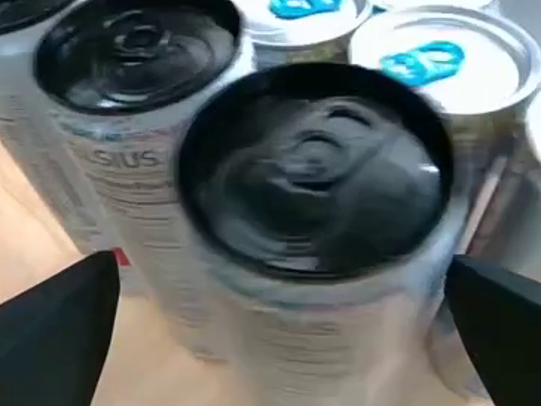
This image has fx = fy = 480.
[request] How much farther off is the spot at (485,78) than the black-topped can at (314,180)? Answer in inches.
[reply] My estimate is 1.8 inches.
[request] Is the spot at (116,21) nearer the camera than the spot at (201,366) is?
[reply] yes
[request] What distance is the spot at (271,176) from the camera at? Answer in inches.
[reply] Close to 3.6 inches.
[request] Could you estimate how far the spot at (36,12) is from the camera? Answer in inches.
[reply] About 5.4 inches from the camera.
